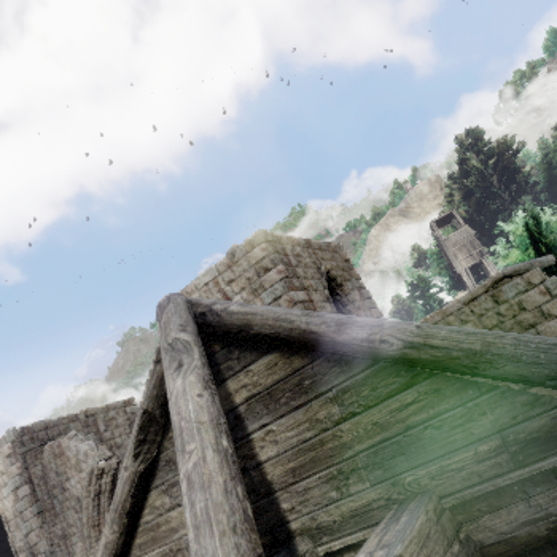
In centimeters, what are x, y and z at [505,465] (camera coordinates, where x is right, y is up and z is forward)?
(207, -170, 454)

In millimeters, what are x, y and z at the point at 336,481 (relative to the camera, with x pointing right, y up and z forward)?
(638, -2197, 5513)

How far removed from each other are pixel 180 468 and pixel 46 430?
19903 millimetres

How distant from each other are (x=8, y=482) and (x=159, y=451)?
16.6 metres

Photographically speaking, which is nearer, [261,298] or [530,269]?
[530,269]

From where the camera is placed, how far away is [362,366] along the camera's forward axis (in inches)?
208

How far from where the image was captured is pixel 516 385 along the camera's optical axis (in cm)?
1242

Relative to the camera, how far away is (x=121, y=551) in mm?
7315

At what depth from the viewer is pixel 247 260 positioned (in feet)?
50.0

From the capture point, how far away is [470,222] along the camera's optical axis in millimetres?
62081

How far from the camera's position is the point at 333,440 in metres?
5.51

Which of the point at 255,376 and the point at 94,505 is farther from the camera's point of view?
the point at 94,505

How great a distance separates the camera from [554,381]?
4.20 meters

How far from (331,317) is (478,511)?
7.61 ft

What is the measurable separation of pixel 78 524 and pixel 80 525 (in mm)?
88

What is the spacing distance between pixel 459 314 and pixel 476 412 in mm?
8983

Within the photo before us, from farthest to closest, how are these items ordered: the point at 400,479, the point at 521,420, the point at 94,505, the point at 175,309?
the point at 94,505 → the point at 175,309 → the point at 400,479 → the point at 521,420

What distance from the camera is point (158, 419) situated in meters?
6.74

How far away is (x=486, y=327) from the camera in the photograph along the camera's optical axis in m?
12.8

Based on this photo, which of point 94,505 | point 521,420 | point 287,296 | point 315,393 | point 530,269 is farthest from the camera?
point 94,505

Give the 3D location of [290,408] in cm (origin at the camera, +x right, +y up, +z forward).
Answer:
(15, -147, 580)

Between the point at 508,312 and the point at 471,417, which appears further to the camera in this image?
the point at 508,312

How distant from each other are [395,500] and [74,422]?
66.1 feet
